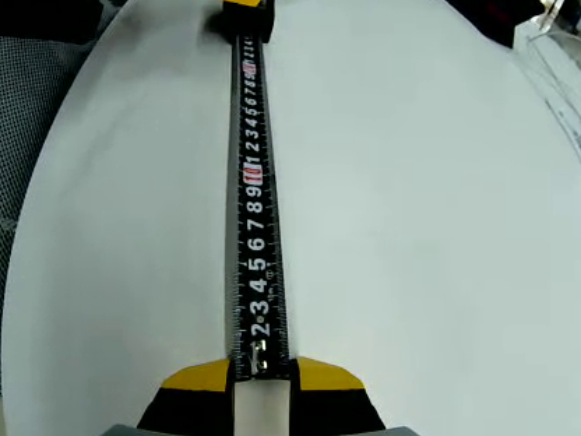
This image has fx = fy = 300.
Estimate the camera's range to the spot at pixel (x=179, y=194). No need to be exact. around 15 centimetres
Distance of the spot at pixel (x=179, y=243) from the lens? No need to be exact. around 14 centimetres
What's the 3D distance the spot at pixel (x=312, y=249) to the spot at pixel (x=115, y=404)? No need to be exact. around 13 centimetres
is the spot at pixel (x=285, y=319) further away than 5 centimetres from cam yes
